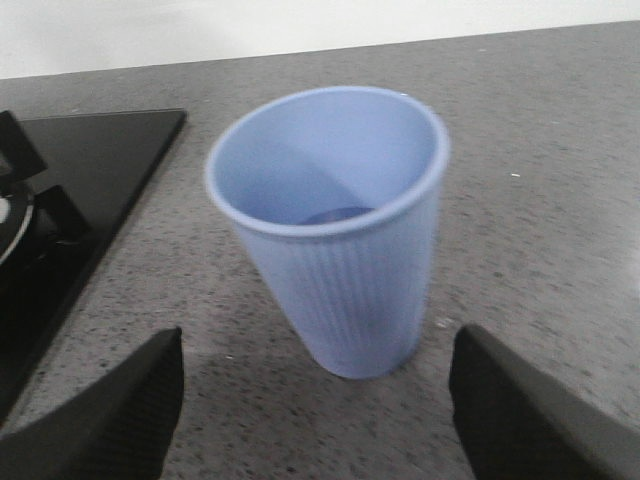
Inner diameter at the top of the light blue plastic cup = 7.7 cm
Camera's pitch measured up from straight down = 45°
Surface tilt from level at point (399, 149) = 82°
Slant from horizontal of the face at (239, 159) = 75°
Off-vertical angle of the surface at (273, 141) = 13°
